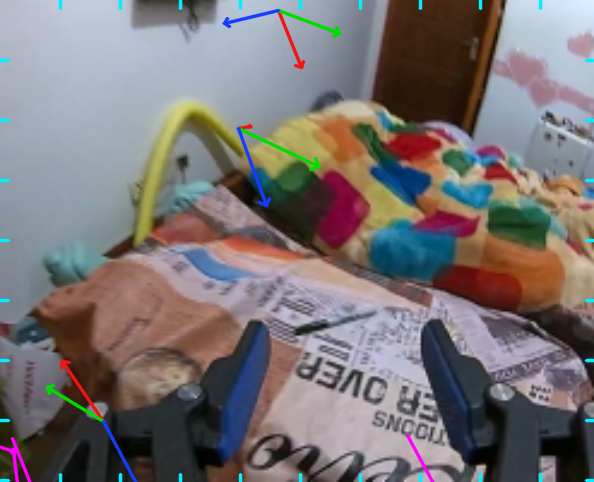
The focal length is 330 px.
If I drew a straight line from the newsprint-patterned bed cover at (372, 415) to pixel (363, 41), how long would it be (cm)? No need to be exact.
It's about 281 cm.
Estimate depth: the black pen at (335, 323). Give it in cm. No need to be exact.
Maybe 48 cm.
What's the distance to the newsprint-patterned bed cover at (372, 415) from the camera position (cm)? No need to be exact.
About 36 cm from the camera.
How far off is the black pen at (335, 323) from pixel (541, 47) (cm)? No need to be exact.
About 211 cm apart.
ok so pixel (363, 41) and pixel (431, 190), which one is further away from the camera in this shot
Looks like pixel (363, 41).
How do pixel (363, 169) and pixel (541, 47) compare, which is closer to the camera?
Closer: pixel (363, 169)
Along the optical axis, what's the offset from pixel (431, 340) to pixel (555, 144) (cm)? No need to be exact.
It's 124 cm farther away.
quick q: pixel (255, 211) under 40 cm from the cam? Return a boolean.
false
